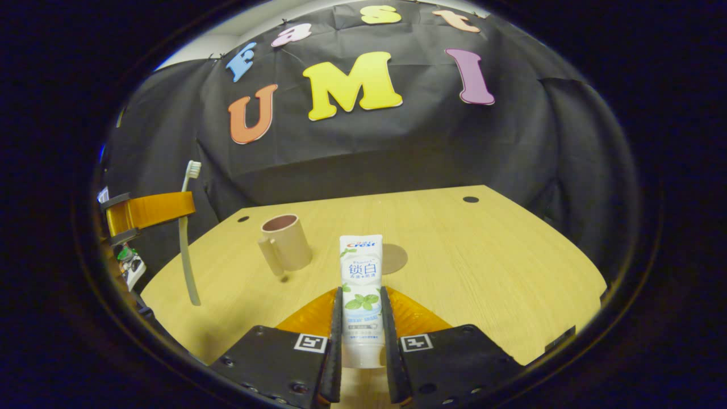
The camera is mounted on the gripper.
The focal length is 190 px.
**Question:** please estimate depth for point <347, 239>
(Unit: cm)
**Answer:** 13.7 centimetres

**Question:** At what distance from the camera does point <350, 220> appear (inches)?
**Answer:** 19.7 inches

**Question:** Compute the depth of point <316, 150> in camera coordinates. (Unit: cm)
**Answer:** 63.0 centimetres

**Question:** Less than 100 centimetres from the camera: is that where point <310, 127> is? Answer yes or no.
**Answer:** Yes

